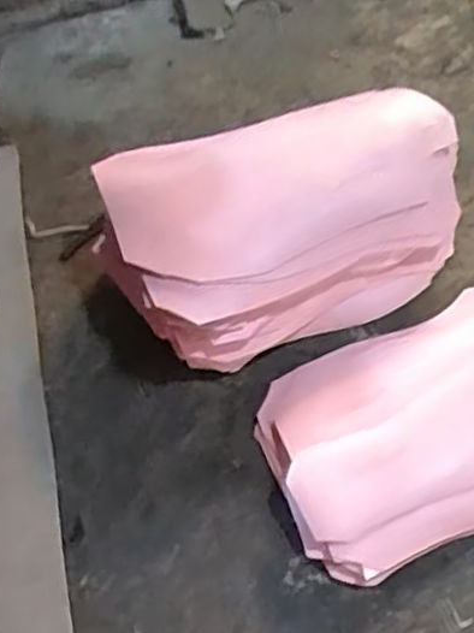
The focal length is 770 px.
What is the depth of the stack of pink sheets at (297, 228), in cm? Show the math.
Edge pixels: (96, 249), (457, 159)
True size ≈ 33.3 cm
Size in the image = √((457 − 96)² + (249 − 159)²) = 372 px
Distance = focal length × true size / size in the image = 770 × 33.3 / 372 = 68.9 cm
